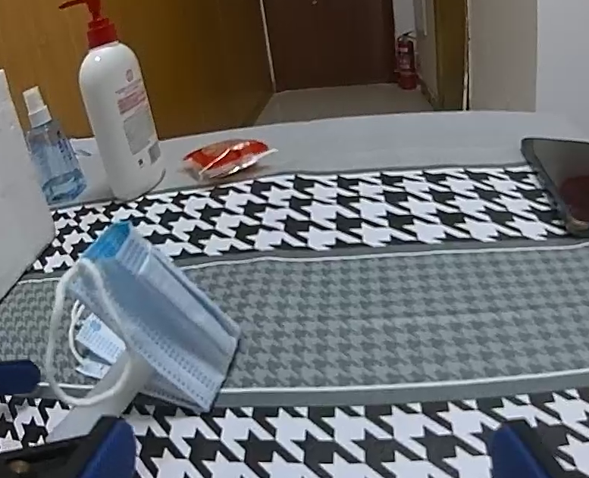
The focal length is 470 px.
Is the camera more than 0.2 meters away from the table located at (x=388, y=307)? yes
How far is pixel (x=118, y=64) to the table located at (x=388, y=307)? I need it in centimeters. around 31.1 centimeters
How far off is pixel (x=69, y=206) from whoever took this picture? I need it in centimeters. around 44.4 centimeters
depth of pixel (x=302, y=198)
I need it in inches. around 14.3 inches
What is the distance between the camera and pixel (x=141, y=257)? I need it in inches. around 6.8 inches
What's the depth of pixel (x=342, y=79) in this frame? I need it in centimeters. around 375.2 centimeters
